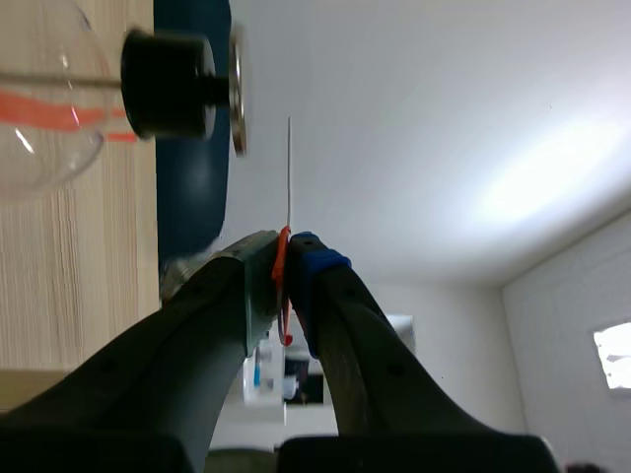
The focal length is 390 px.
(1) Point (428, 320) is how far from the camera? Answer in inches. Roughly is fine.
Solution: 100
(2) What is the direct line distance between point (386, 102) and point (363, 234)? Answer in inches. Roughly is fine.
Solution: 34
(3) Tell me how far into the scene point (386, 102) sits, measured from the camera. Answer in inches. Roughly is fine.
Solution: 46
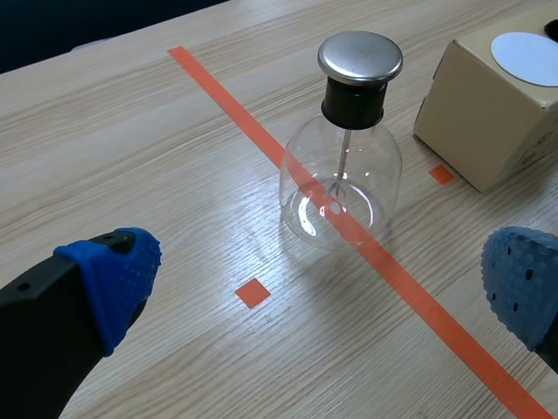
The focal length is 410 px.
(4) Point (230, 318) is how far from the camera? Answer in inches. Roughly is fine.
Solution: 12
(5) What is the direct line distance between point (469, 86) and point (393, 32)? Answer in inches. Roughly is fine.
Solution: 9
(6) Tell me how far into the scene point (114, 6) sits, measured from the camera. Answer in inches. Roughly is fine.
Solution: 22
